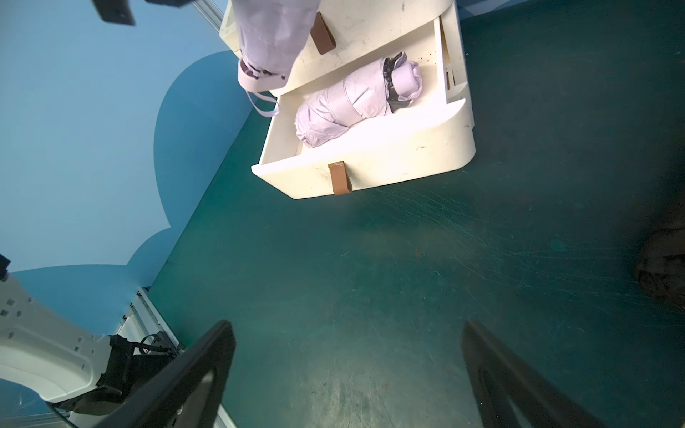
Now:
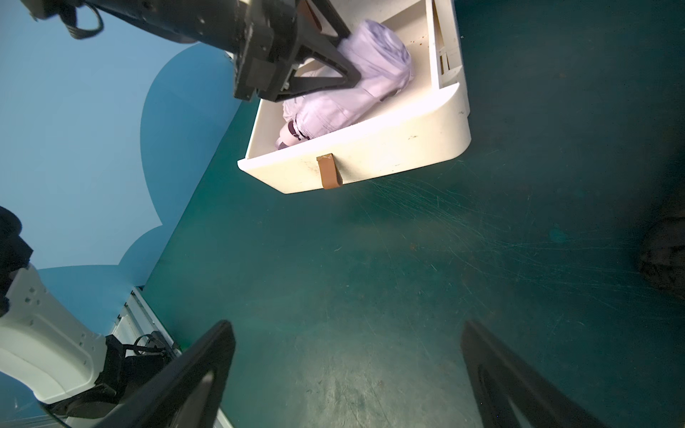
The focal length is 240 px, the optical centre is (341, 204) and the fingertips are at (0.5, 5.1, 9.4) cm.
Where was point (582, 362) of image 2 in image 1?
[582, 368]
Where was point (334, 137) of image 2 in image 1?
[345, 145]
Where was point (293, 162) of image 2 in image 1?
[305, 168]
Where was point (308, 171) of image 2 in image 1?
[319, 177]
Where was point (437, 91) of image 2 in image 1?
[445, 105]
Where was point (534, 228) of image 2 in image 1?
[536, 237]
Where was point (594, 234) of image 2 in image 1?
[594, 244]
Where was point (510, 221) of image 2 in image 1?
[513, 230]
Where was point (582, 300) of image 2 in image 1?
[582, 307]
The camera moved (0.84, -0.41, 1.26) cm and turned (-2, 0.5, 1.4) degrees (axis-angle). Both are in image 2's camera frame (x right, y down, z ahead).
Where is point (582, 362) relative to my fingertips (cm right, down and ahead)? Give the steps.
Same point in image 1: (582, 368)
Lens distortion: small, but non-square pixels can throw off triangulation
Estimated depth ≈ 19.6 cm
Right of the camera ≈ 19.6 cm
Down from the camera ≈ 12.1 cm
From the fingertips = (right, down, depth) - fingertips = (19.6, 12.1, 19.6) - (0.5, 5.1, 9.4) = (19.1, 7.0, 10.2) cm
Between the fingers? no
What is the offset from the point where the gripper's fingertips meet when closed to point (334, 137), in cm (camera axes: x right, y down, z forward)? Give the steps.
Same point in image 1: (345, 145)
Lens distortion: small
Corrected for the turn = (345, 145) rotated by (2, -0.5, -1.4) degrees = (341, 136)
Shift in x = 341 - 334 = 7 px, too small to triangulate
Estimated depth ≈ 24.1 cm
Right of the camera ≈ -0.8 cm
Down from the camera ≈ -6.3 cm
From the fingertips = (right, down, depth) - fingertips = (-0.8, -6.3, 24.1) - (0.5, 5.1, 9.4) = (-1.3, -11.4, 14.7) cm
Between the fingers? no
